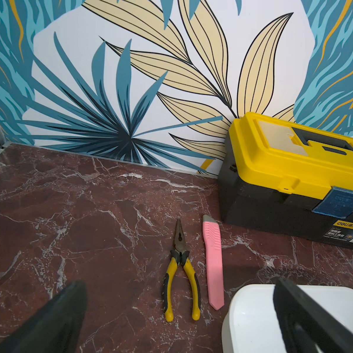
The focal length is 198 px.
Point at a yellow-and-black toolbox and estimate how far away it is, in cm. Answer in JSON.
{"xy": [326, 182], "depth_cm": 32.2}
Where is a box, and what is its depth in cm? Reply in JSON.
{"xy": [249, 321], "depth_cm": 29.6}
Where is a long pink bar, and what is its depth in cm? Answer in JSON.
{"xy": [214, 263], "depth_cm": 34.3}
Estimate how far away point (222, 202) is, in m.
0.43
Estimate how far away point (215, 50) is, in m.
0.38
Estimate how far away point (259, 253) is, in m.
0.39
